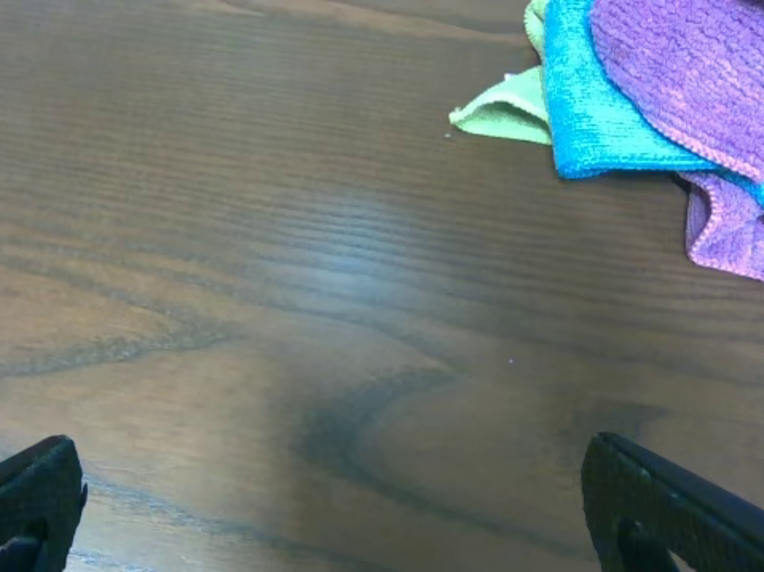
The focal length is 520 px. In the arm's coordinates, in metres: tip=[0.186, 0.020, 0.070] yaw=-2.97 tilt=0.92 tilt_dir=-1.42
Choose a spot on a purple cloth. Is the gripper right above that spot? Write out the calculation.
Purple cloth: at (737, 239)
Spot straight below the gripper: (316, 512)
Offset right in the image ≈ 0.174 m
Offset up in the image ≈ 0.104 m
Image right, in the arm's axes = (cos(yaw), sin(yaw)) = (cos(-2.97), sin(-2.97)) = (-0.985, -0.171)
Image up, in the arm's axes = (-sin(yaw), cos(yaw)) = (0.171, -0.985)
Move = offset right × image right + offset up × image up = 0.174 × (-0.985, -0.171) + 0.104 × (0.171, -0.985) = (-0.154, -0.132) m
Target = tip + move = (0.186, 0.020) + (-0.154, -0.132) = (0.032, -0.112) m
Distance to move = √((-0.154)² + (-0.132)²) = 0.203 m
Lined up (within 0.02 m)? 0.203 ≥ 0.02, so no
